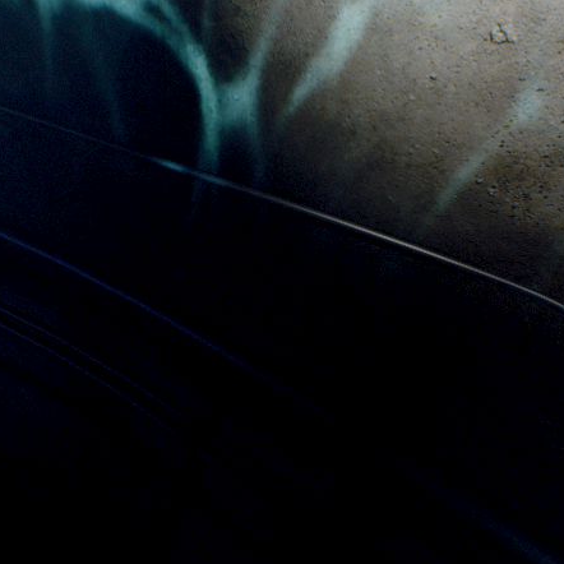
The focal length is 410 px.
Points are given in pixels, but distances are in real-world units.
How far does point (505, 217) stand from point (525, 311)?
13.4 inches

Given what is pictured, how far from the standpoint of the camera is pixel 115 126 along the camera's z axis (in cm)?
215

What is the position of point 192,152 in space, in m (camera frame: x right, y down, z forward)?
(-0.45, -0.65, 2.04)

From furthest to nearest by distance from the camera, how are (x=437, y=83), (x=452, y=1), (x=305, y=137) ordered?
1. (x=305, y=137)
2. (x=437, y=83)
3. (x=452, y=1)

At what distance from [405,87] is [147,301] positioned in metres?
1.60

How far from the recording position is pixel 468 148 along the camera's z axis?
1.39 metres

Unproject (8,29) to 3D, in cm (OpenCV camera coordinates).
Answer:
(-141, -130, 208)

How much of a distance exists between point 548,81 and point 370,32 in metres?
0.56

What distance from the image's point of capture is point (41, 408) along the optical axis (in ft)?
8.68

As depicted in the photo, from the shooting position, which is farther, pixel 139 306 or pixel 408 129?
pixel 139 306

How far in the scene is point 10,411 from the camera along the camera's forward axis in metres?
2.69

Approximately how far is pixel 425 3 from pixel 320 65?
0.40 m

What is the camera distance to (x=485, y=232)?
1.46 m

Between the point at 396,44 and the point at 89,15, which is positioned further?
the point at 89,15

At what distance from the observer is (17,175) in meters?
2.41

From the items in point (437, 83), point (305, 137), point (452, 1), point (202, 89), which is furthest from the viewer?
point (202, 89)

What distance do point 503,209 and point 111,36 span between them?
74.0 inches

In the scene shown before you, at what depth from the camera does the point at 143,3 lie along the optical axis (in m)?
1.78

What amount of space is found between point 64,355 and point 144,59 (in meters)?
1.74

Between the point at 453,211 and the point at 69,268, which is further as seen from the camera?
the point at 69,268

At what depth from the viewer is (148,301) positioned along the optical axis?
221cm

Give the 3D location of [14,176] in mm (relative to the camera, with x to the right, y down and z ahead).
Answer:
(-1604, -630, 2415)

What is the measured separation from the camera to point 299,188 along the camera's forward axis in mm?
1797
